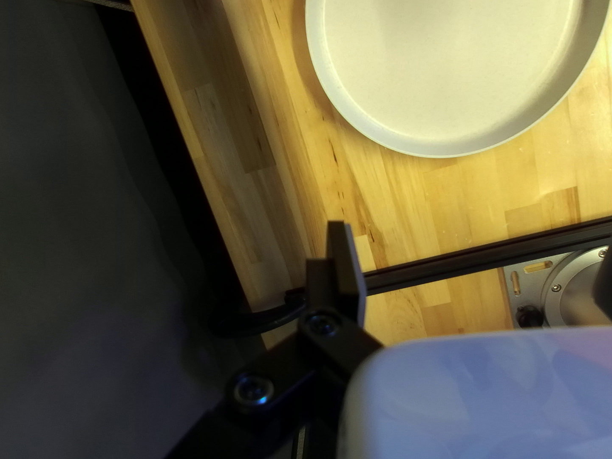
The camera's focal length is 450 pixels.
Query: Is it the point at (565, 262) or the point at (197, 307) that's closer to the camera?
Result: point at (565, 262)
Query: Depth to the point at (299, 41), please. Answer in mm.
Result: 427
Query: What distance is the point at (228, 399) from the camera at (mm)?
Result: 91
Query: I want to know how far the point at (422, 131) is from the camera. Answer in mm.
Result: 446
Query: Length of the straight line joining the point at (30, 89) and the point at (228, 399) (mm)?
Result: 439
Query: Give me the range from the camera to the point at (259, 56). Answer in mm.
Result: 435
Query: Please report the distance between the lens and the point at (30, 89). Answer in mm.
Result: 418
